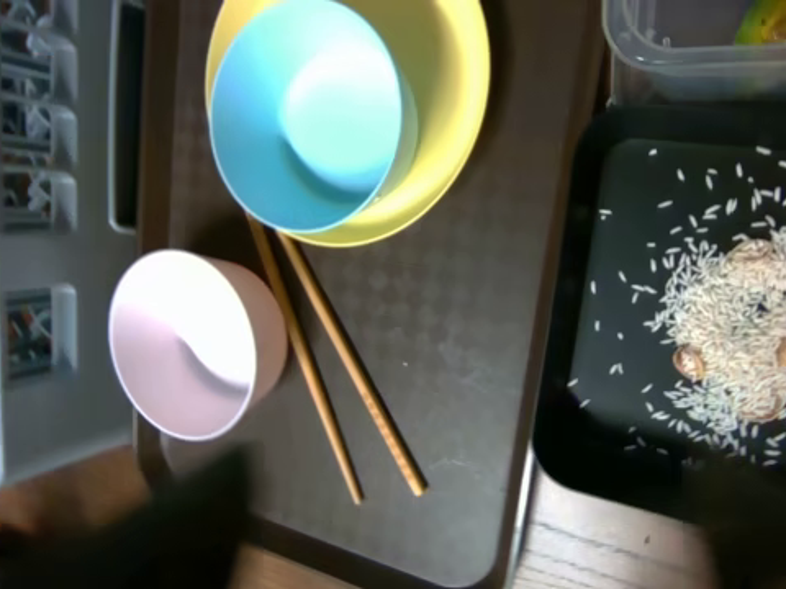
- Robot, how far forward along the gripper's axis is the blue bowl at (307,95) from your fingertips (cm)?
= 27.4
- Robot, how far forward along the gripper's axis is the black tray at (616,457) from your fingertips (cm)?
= 15.6
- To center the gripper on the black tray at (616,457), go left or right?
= right
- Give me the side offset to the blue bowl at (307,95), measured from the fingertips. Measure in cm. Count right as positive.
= -10.1
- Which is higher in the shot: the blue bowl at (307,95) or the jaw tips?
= the blue bowl at (307,95)
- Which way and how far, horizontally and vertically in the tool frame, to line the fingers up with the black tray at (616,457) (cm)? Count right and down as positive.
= 8.0, 13.2
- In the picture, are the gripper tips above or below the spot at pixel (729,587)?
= above
